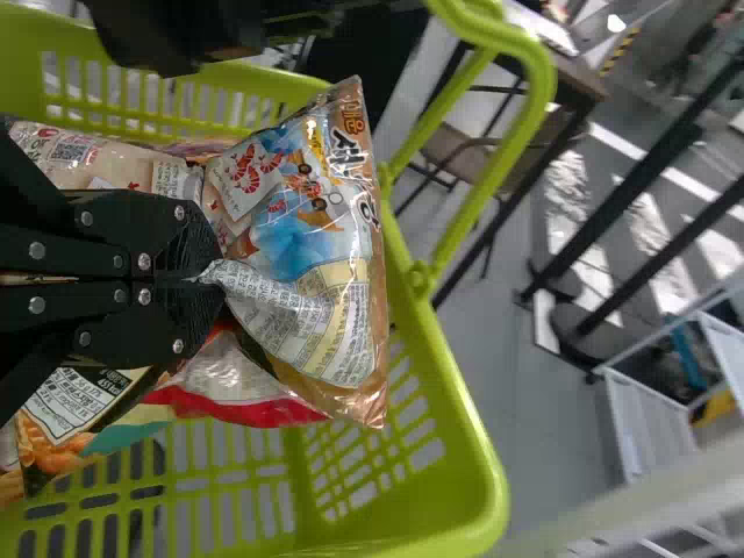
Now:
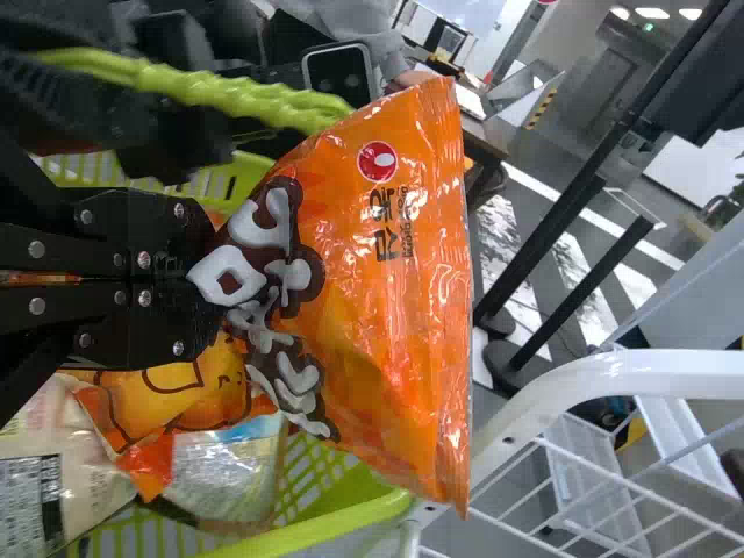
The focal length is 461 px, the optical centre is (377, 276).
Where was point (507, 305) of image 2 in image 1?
[575, 266]
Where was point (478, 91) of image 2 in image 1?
[563, 25]
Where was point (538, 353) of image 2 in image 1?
[608, 319]
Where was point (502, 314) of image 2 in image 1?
[569, 275]
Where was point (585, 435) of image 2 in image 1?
[658, 407]
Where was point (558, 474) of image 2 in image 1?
[628, 447]
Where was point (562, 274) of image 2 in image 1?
[634, 235]
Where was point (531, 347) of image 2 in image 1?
[601, 311]
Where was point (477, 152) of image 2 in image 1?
[565, 95]
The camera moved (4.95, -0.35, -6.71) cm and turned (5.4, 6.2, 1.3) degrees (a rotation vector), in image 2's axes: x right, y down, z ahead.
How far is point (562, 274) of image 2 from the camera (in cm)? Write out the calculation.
Same point in image 1: (634, 235)
Lens distortion: small
Corrected for the turn = (634, 235) rotated by (-5.4, -6.2, -1.3) degrees = (571, 275)
Parallax in x = 571 - 562 = 9 px, too small to triangulate
Estimated depth ≈ 334.3 cm
